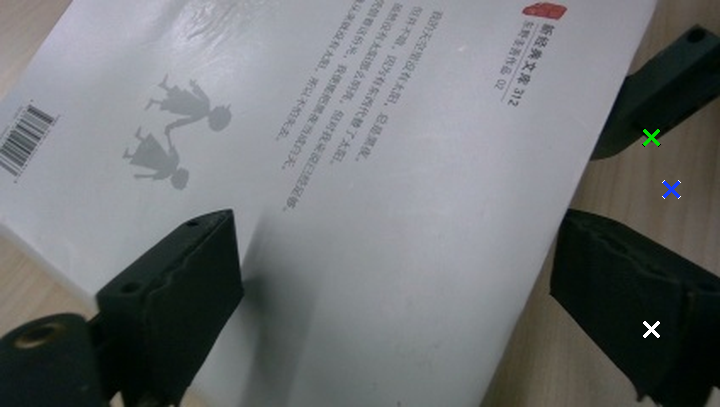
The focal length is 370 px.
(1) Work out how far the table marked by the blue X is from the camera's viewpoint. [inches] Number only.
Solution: 5.5
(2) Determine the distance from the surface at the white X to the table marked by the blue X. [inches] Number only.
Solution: 4.3
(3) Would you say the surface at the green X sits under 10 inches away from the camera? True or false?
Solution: true
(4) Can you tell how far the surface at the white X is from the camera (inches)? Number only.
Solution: 2.3
